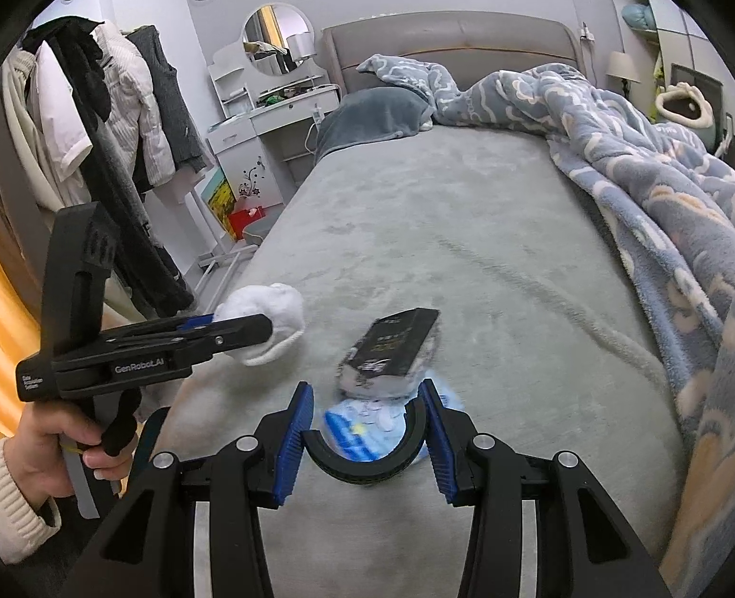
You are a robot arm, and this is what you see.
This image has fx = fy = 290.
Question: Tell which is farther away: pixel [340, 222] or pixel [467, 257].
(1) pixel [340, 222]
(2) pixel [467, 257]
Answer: 1

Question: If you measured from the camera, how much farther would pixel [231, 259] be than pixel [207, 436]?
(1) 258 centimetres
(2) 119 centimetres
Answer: 2

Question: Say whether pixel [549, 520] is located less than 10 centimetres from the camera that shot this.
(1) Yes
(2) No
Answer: 1

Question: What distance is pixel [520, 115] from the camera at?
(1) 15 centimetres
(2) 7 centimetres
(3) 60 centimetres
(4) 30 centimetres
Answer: 3

